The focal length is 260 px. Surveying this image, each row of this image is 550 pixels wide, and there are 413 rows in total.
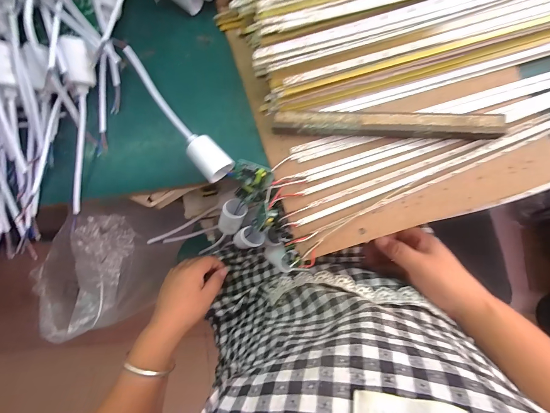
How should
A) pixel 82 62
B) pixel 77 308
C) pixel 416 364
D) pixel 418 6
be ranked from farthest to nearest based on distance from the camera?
pixel 77 308 → pixel 82 62 → pixel 418 6 → pixel 416 364

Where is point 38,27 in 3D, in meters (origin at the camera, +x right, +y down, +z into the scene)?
(-0.242, -0.183, 0.257)

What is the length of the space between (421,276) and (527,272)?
3.242 ft

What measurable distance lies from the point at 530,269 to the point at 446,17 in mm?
1072

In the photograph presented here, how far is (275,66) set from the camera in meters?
0.250

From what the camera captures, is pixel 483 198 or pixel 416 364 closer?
pixel 416 364

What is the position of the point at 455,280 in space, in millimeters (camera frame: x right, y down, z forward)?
(183, 75, 263)

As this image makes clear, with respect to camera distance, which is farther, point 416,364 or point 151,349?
point 151,349

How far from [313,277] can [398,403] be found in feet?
0.555

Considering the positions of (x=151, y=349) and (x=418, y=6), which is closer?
(x=418, y=6)

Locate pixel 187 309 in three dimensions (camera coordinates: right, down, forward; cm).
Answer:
(-11.2, 13.1, 32.1)

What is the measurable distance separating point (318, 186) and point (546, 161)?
0.717ft

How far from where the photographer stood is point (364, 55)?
25.2 centimetres

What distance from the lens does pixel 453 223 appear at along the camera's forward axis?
44.7 cm

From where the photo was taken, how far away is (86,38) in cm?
27.1

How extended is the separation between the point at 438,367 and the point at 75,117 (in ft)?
1.347

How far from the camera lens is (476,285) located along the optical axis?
0.863 feet

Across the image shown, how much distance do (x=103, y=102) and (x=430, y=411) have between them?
405mm

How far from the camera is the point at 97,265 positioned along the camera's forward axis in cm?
40.4

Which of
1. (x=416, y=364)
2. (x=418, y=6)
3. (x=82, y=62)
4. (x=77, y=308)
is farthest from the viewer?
(x=77, y=308)

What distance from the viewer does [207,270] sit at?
36.3 cm

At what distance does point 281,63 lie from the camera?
0.250 m

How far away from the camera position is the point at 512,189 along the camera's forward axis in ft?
0.844
